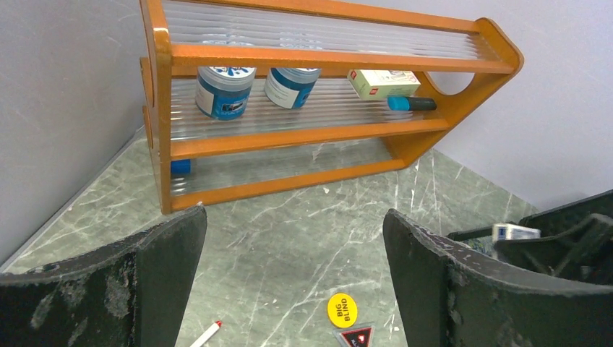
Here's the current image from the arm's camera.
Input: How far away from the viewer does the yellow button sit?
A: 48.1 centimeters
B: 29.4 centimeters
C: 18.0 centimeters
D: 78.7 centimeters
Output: A
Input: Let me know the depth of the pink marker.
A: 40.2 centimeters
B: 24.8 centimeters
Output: A
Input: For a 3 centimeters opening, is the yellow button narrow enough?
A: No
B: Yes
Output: A
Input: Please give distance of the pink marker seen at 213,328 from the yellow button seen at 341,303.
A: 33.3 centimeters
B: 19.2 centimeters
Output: B
